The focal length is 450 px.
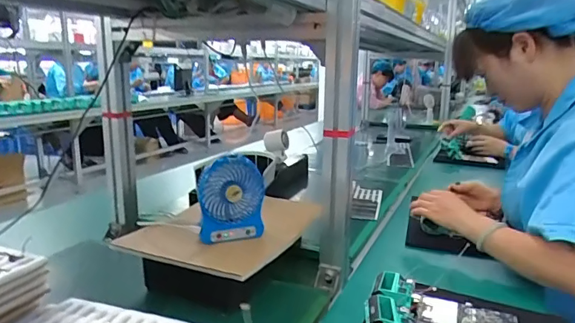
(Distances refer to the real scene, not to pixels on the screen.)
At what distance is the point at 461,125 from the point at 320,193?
0.686 metres

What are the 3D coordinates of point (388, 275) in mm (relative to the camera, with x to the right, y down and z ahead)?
(149, 169, 668)

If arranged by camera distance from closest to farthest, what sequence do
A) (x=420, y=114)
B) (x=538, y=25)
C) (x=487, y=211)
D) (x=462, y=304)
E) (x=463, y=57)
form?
(x=462, y=304) < (x=538, y=25) < (x=463, y=57) < (x=487, y=211) < (x=420, y=114)

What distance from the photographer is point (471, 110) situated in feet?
8.248

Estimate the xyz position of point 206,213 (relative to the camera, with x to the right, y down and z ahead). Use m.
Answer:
(-0.123, 0.078, 0.685)

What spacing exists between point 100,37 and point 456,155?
1.185m

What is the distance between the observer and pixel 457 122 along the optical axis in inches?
62.99

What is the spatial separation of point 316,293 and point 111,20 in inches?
22.05

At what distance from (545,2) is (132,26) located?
0.665 metres

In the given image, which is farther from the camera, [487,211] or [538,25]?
[487,211]

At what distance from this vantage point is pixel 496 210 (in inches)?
39.39

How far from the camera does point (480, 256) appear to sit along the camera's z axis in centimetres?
81.6

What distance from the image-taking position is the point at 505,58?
731mm

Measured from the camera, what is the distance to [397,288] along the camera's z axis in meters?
0.635

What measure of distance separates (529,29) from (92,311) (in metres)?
0.725

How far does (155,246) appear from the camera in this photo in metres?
0.656

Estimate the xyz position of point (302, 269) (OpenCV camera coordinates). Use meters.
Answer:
(0.028, 0.194, 0.812)

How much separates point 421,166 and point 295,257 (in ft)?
2.561

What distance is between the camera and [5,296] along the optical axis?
46.3 cm

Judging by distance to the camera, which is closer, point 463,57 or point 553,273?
point 553,273

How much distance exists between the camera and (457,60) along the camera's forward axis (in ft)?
2.589

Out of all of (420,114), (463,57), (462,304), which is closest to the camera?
(462,304)
